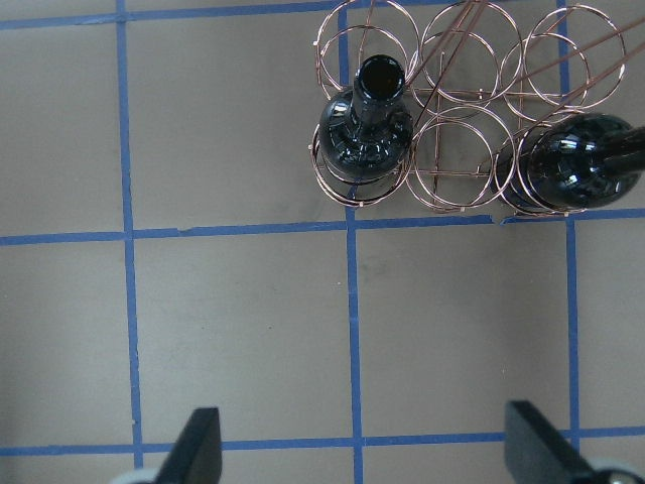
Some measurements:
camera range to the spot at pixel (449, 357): 50.9 cm
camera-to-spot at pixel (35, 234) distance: 51.6 cm
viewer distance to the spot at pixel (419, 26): 50.4 cm
